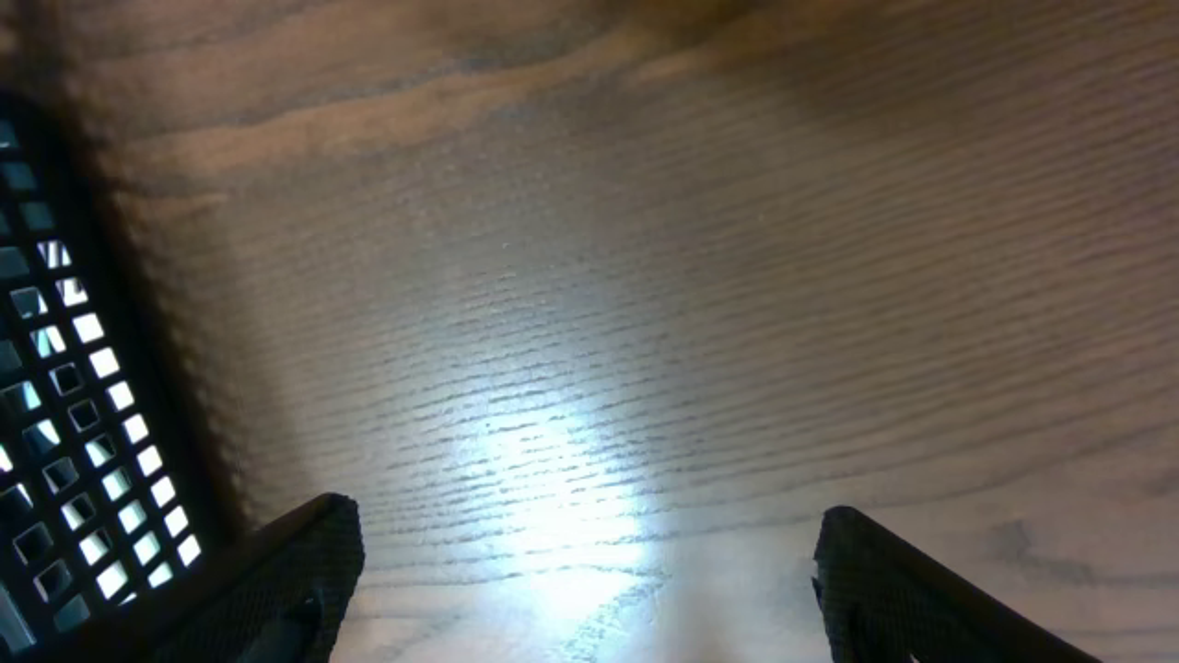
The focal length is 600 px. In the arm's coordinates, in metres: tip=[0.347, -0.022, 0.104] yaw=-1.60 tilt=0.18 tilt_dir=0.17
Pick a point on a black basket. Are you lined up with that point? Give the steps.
Black basket: at (113, 516)
Where the gripper would land: (597, 345)
Offset right in the image: about -0.150 m
Offset up in the image: about -0.045 m
Image right, in the arm's axes = (cos(yaw), sin(yaw)) = (cos(-1.60), sin(-1.60)) = (-0.029, -1.000)
Image up, in the arm's axes = (-sin(yaw), cos(yaw)) = (1.000, -0.029)
Move = offset right * image right + offset up * image up = -0.150 * (-0.029, -1.000) + (-0.045) * (1.000, -0.029) = (-0.041, 0.151) m
New position = tip + move = (0.347, -0.022) + (-0.041, 0.151) = (0.306, 0.129) m
Length of the move = sqrt((-0.041)^2 + 0.151^2) = 0.156 m
Lined up (within 0.02 m)? 0.156 >= 0.02, so no
